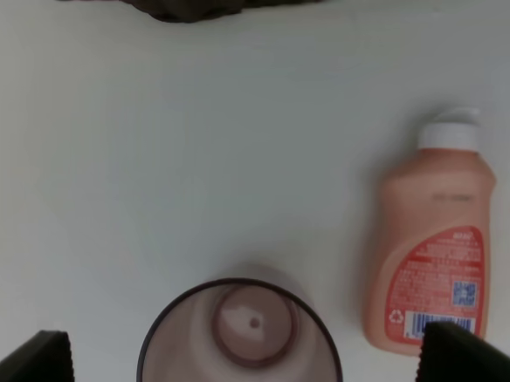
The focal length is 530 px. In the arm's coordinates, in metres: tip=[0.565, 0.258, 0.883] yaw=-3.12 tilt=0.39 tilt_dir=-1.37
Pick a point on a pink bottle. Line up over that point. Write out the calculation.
Pink bottle: pixel (436, 253)
Going straight down, the gripper lands at: (261, 263)
Gap right in the picture ≈ 0.078 m
Gap up in the picture ≈ 0.008 m
Picture right, in the arm's axes = (cos(yaw), sin(yaw)) = (cos(-3.12), sin(-3.12)) = (-1.000, -0.022)
Picture up, in the arm's axes = (-sin(yaw), cos(yaw)) = (0.022, -1.000)
Move = gap right * picture right + gap up * picture up = 0.078 * (-1.000, -0.022) + 0.008 * (0.022, -1.000) = (-0.078, -0.010) m
Goal = tip + move = (0.565, 0.258) + (-0.078, -0.010) = (0.487, 0.248) m
Distance to move = sqrt((-0.078)^2 + (-0.010)^2) = 0.079 m
Lined up before the move (within 0.02 m)? 0.079 >= 0.02, so no
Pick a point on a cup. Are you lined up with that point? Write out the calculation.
Cup: pixel (239, 358)
Going straight down, the gripper lands at: (261, 263)
Gap right in the picture ≈ -0.012 m
Gap up in the picture ≈ -0.050 m
Picture right, in the arm's axes = (cos(yaw), sin(yaw)) = (cos(-3.12), sin(-3.12)) = (-1.000, -0.022)
Picture up, in the arm's axes = (-sin(yaw), cos(yaw)) = (0.022, -1.000)
Move = gap right * picture right + gap up * picture up = -0.012 * (-1.000, -0.022) + (-0.050) * (0.022, -1.000) = (0.011, 0.050) m
Goal = tip + move = (0.565, 0.258) + (0.011, 0.050) = (0.576, 0.308) m
Distance to move = sqrt(0.011^2 + 0.050^2) = 0.051 m
Lined up (within 0.02 m)? 0.051 >= 0.02, so no
